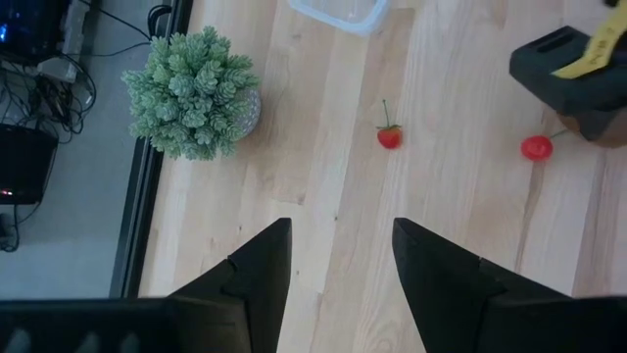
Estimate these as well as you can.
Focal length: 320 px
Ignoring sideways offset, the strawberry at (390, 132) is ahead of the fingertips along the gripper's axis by 25 cm.
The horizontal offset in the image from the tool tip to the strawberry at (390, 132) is 7 cm to the right.
